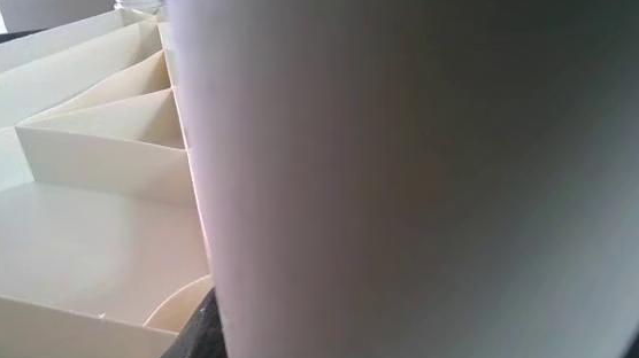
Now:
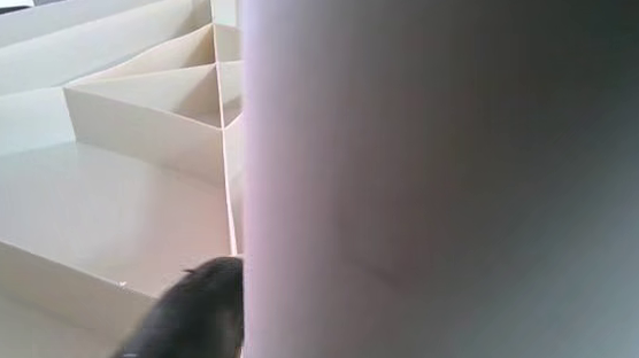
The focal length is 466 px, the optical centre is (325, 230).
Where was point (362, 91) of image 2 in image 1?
out of view
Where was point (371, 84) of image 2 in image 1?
out of view
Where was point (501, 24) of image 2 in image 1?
out of view
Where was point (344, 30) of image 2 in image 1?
out of view
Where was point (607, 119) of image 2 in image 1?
out of view
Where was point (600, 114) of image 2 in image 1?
out of view
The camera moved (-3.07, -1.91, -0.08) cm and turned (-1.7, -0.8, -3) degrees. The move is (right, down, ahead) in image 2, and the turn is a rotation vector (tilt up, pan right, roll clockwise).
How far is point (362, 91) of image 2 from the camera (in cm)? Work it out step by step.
In image 1: out of view, so can't triangulate
Estimated depth ≈ 4.9 cm
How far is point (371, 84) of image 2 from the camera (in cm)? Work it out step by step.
In image 1: out of view, so can't triangulate
Estimated depth ≈ 4.9 cm
